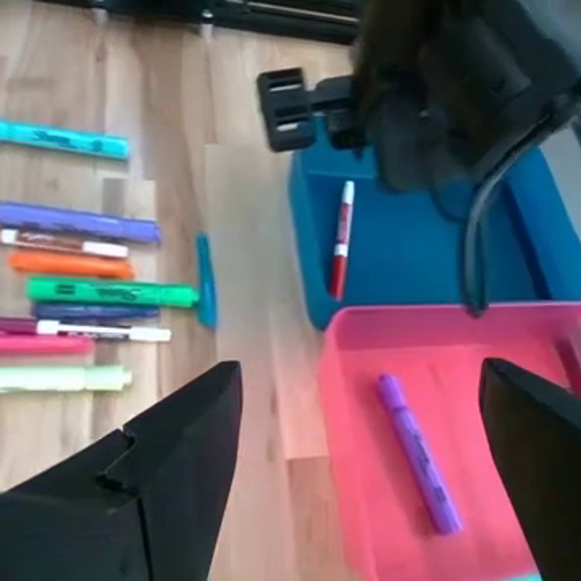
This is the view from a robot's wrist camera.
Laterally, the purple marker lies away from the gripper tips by 6.1 cm right.
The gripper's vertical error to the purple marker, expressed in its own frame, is 19.8 cm down.
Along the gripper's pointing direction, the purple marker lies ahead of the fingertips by 22.7 cm.
